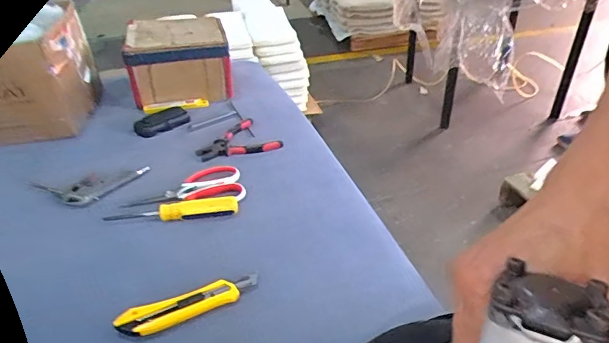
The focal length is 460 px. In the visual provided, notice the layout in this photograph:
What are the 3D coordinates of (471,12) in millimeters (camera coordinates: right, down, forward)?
(739, -702, 2028)

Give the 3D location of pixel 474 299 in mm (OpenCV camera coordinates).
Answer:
(84, 63, 229)

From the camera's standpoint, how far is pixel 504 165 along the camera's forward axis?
2.21 metres

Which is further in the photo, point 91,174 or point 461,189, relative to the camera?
point 461,189

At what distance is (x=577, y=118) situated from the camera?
250.1cm

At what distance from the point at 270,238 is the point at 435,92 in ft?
7.93

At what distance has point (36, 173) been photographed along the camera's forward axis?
2.610 ft

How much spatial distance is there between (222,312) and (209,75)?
2.143ft

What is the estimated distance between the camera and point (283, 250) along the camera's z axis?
2.100 feet

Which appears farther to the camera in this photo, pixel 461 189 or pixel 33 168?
pixel 461 189

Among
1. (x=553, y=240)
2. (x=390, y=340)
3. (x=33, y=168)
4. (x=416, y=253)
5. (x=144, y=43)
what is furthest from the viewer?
(x=416, y=253)

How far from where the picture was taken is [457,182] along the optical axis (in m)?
2.07

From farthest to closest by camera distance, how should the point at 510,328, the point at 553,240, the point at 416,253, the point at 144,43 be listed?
1. the point at 416,253
2. the point at 144,43
3. the point at 553,240
4. the point at 510,328

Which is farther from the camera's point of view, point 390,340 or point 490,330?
point 390,340

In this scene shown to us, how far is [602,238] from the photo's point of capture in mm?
223

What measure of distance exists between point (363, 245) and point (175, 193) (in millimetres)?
311

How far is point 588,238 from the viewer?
22.2cm

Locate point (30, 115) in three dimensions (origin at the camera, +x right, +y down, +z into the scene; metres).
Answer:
(-0.511, -0.105, 0.857)

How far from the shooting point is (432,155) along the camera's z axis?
2.28 metres

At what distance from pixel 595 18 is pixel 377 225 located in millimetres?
2095

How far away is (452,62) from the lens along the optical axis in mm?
2160

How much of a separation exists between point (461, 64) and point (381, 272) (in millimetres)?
1783

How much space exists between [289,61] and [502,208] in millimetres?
1225
